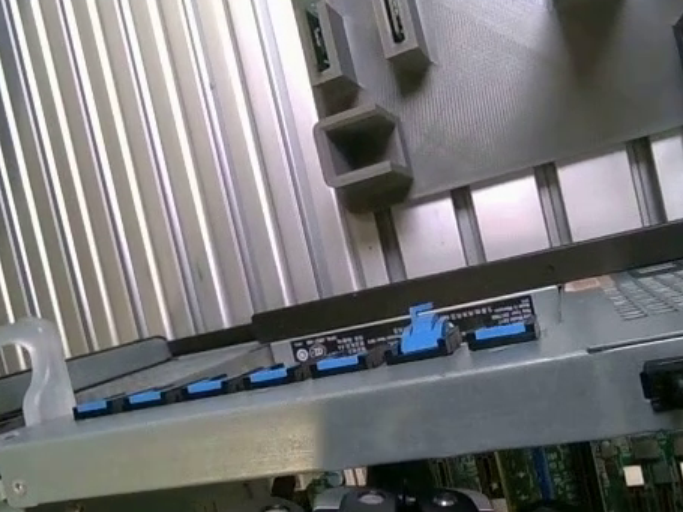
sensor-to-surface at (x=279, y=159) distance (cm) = 31.9
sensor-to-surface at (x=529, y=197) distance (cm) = 27.6
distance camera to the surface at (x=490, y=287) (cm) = 26.5
